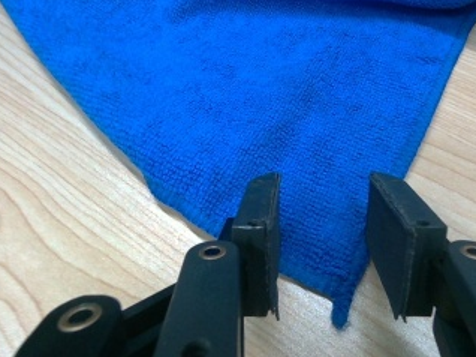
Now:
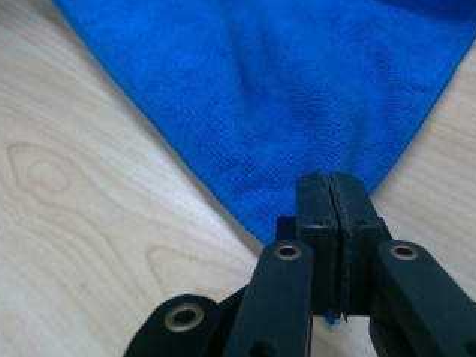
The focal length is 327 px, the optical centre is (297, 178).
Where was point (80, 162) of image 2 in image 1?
[18, 196]
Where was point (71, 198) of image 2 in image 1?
out of view
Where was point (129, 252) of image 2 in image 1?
hidden
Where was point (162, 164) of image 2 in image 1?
[119, 202]
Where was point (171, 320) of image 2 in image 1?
on the gripper
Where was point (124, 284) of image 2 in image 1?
out of view
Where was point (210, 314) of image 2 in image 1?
on the gripper
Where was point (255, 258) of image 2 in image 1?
hidden
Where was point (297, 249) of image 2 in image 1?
on the gripper
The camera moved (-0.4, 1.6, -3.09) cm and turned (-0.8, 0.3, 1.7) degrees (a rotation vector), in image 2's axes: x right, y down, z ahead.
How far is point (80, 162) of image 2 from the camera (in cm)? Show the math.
In image 1: (18, 196)
Lens distortion: small
Corrected for the turn = (18, 196) rotated by (0.8, -0.3, -1.7) degrees = (16, 200)
Shift in x = 16 - 80 = -64 px
Pixels from centre = 16 - 297 = -281 px
Depth = (focal length × move right - pixels from centre × move ahead) / shift = (327 × (-0.4) - (-281) × (-3.09)) / (-64) = (-130.8 - 868.29) / (-64) = -999.09 / (-64) = 15.6 cm
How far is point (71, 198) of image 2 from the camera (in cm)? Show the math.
In image 1: out of view, so can't triangulate
Depth ≈ 14.4 cm
